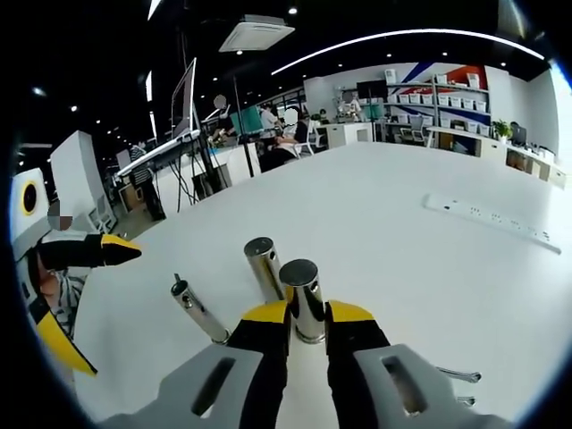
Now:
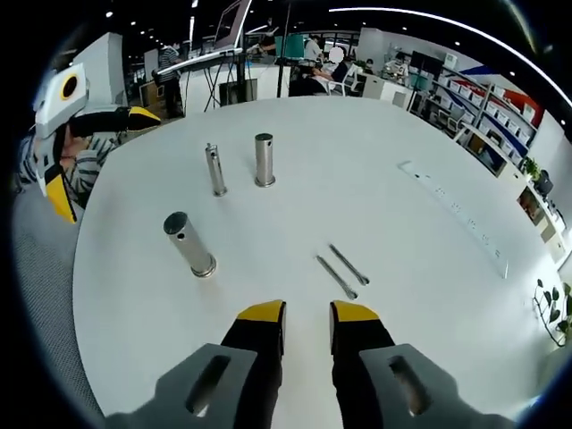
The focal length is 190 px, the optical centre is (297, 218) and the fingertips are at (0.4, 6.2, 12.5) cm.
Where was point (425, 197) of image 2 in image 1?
[462, 223]
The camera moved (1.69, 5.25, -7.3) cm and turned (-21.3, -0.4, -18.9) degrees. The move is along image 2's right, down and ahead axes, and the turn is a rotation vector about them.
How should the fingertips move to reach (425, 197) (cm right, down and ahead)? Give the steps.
In image 1: (462, 223)
Lens distortion: too large to triangulate
Depth ≈ 25.6 cm
Right of the camera ≈ 20.8 cm
Down from the camera ≈ -3.5 cm
Offset = (right, down, depth) - fingertips = (20.8, -3.5, 25.6) - (0.4, 6.2, 12.5) = (20.4, -9.7, 13.1) cm
Between the fingers? no
